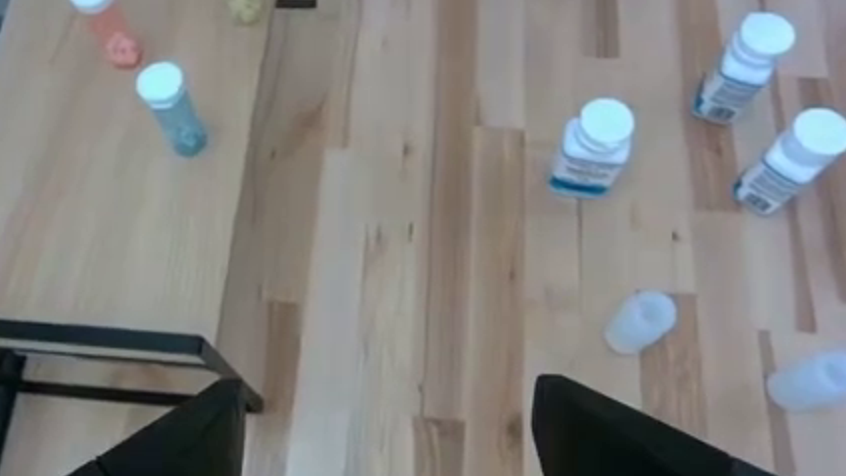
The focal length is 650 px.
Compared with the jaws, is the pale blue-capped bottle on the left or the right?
Left.
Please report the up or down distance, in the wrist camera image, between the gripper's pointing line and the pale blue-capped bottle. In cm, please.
Up: 4.5 cm.
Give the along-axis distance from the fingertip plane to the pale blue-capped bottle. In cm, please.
Approximately 28.5 cm.
